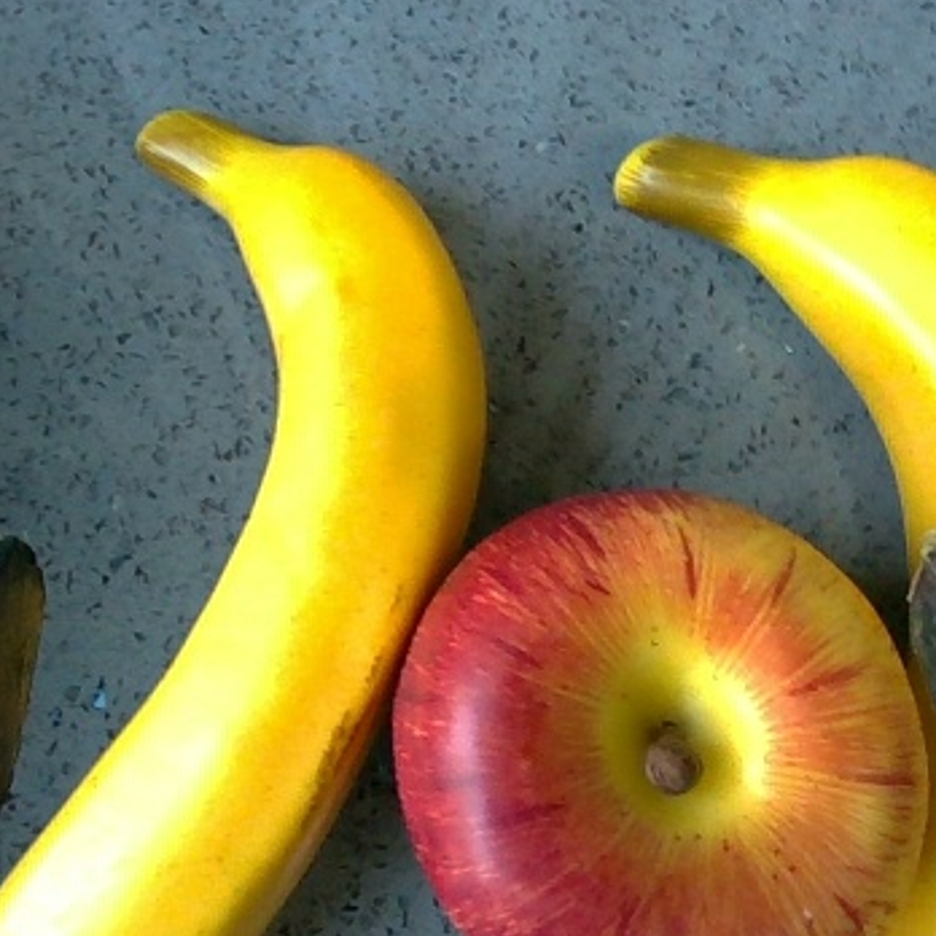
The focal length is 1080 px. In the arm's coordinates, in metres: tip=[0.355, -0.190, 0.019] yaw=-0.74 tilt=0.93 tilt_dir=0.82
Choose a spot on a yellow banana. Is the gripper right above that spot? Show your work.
Yellow banana: pixel (170, 859)
Going straight down, the gripper lands at: (422, 650)
Offset right in the picture: about -0.035 m
Offset up in the picture: about -0.027 m
Picture right, in the arm's axes = (cos(yaw), sin(yaw)) = (cos(-0.74), sin(-0.74)) = (0.738, -0.674)
Picture up, in the arm's axes = (-sin(yaw), cos(yaw)) = (0.674, 0.738)
Move = offset right * picture right + offset up * picture up = -0.035 * (0.738, -0.674) + (-0.027) * (0.674, 0.738) = (-0.044, 0.004) m
Goal = tip + move = (0.355, -0.190) + (-0.044, 0.004) = (0.311, -0.186) m
Length of the move = sqrt((-0.044)^2 + 0.004^2) = 0.044 m
Lined up (within 0.02 m)? 0.044 >= 0.02, so no
